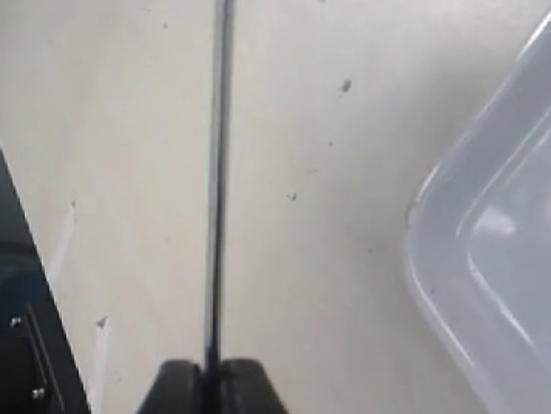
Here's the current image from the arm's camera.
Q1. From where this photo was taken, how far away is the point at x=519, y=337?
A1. It's 232 mm away.

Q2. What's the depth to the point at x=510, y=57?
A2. The camera is 251 mm from the point at x=510, y=57.

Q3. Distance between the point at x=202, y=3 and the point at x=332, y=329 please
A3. My estimate is 210 mm.

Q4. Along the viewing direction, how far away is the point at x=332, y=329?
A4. It's roughly 303 mm from the lens.

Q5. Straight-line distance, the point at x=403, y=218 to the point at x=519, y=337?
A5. 64 mm

